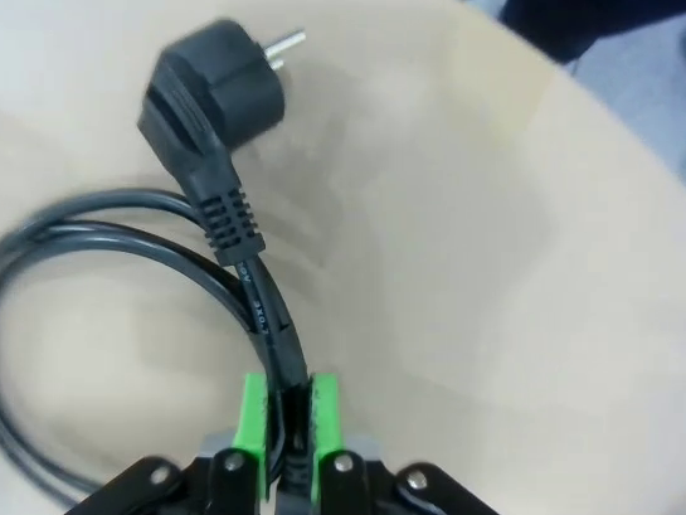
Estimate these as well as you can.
Compare the black plug with pixel (389, 236): which one is closer to the camera?
The black plug
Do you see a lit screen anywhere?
No
Give the depth of pixel (316, 215) relative to the camera.
Around 16.1 cm
distance from camera to pixel (292, 11)?
Around 14.3 cm
